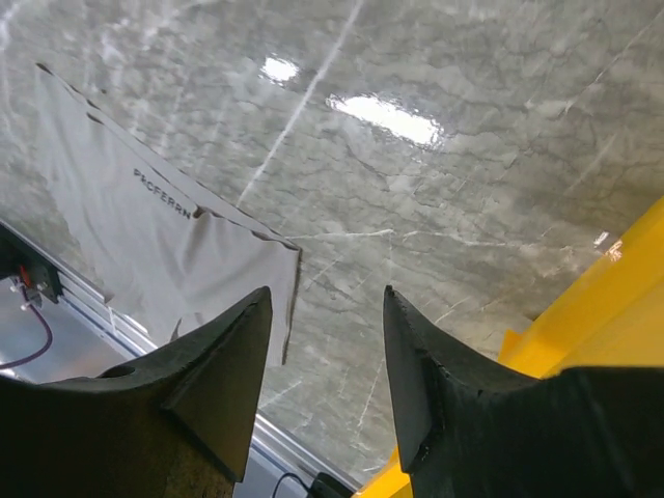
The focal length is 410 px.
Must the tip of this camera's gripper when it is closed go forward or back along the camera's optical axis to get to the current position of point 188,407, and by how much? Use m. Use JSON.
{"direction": "back", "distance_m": 0.078}

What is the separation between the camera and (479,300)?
22.3 centimetres

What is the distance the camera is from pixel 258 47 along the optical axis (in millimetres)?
221

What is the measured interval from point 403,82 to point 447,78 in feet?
0.069

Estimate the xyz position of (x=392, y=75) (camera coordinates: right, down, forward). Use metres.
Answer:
(0.025, -0.081, 0.191)

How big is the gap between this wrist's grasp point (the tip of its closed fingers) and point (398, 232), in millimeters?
93

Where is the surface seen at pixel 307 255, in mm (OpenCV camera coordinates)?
(-22, 6, 275)

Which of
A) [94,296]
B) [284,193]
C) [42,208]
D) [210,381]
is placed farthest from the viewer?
[94,296]

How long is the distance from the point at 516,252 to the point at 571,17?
10.1 centimetres

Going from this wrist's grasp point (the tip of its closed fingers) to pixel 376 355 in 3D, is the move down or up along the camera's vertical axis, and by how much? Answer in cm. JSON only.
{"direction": "down", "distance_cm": 5.7}

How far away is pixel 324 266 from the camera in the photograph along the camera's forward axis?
27.1cm

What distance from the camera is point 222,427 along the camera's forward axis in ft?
0.300

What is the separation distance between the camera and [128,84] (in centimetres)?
28.8

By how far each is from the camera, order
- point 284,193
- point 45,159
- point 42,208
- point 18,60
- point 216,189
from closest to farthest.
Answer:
point 284,193 → point 216,189 → point 18,60 → point 45,159 → point 42,208

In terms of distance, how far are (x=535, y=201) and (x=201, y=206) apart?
22.9cm

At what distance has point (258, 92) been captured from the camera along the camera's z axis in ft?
0.770

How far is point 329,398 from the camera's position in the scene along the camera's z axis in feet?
1.111

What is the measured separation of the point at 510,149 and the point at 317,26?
0.360 feet

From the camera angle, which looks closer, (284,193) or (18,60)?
(284,193)

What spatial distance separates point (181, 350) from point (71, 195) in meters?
0.402

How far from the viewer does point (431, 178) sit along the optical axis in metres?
0.205

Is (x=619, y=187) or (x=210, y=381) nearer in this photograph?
(x=210, y=381)

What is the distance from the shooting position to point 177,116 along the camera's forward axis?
0.277 meters

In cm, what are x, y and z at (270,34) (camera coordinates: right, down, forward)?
(-3.7, -11.2, 21.4)

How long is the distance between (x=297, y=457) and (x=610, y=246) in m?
0.359

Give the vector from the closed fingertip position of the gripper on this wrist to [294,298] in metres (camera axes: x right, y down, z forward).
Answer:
(-0.028, 0.019, 0.153)

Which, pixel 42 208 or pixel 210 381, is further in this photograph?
pixel 42 208
